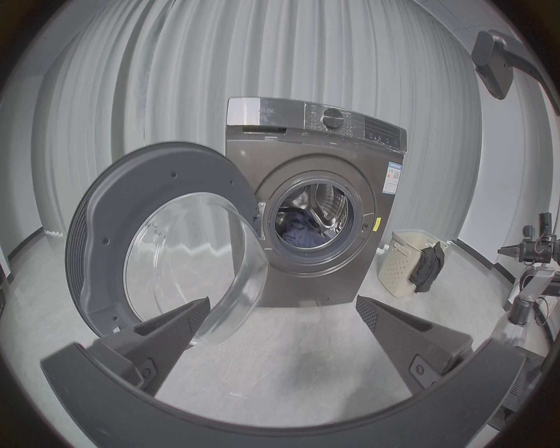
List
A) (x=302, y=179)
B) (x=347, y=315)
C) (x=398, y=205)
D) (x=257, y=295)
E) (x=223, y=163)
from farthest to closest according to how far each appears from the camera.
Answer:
(x=398, y=205), (x=347, y=315), (x=302, y=179), (x=257, y=295), (x=223, y=163)

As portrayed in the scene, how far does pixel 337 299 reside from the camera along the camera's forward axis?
67.7 cm

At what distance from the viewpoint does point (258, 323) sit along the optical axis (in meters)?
0.603

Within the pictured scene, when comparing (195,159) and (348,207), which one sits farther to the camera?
(348,207)

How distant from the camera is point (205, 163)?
234mm

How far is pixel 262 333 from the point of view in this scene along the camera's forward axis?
56.3 cm

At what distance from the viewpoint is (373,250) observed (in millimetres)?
564

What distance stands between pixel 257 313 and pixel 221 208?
58.2 cm

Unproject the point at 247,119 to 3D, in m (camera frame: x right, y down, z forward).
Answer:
(-0.086, -0.277, 0.349)

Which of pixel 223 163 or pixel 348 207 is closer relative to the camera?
pixel 223 163

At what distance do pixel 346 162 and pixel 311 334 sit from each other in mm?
696

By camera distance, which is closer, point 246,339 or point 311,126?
point 311,126

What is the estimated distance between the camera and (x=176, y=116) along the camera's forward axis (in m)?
0.684

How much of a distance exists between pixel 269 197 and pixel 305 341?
606 millimetres

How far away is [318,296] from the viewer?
65.3cm

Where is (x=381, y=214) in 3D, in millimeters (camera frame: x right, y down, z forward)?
(374, -33, 496)

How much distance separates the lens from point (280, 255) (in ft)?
1.810

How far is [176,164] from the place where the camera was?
7.31 inches

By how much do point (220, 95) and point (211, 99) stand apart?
6.2 cm

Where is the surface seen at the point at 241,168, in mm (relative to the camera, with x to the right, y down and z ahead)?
(-110, -158, 416)

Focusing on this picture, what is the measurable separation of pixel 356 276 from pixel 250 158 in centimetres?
64.0

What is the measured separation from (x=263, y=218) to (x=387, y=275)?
86.2 centimetres

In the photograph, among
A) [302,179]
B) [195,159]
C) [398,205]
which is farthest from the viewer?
[398,205]
